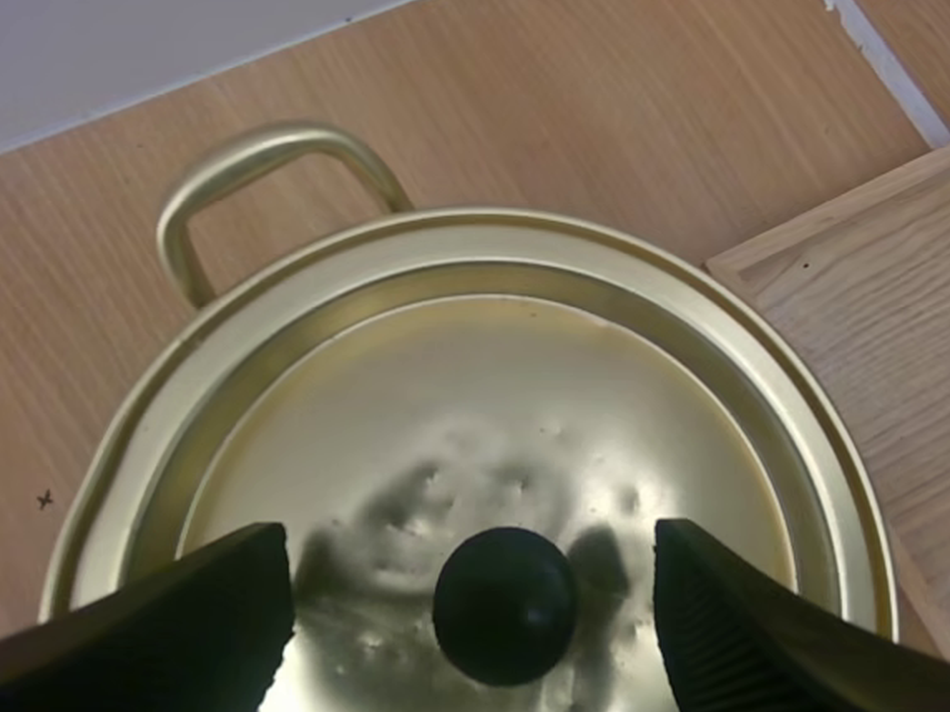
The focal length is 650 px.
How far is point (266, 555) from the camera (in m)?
0.107
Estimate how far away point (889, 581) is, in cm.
14.0
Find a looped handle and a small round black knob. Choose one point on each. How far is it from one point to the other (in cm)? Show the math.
Looped handle: pixel (258, 155), depth ≈ 13.0 cm
Small round black knob: pixel (505, 604), depth ≈ 10.5 cm
Difference in the image plane ≈ 9.7 cm
Depth difference = 13.0 - 10.5 = 2.5 cm
Distance = √(difference in the image plane² + depth difference²) = √(9.7² + 2.5²) = 10.0 cm
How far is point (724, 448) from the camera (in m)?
0.147
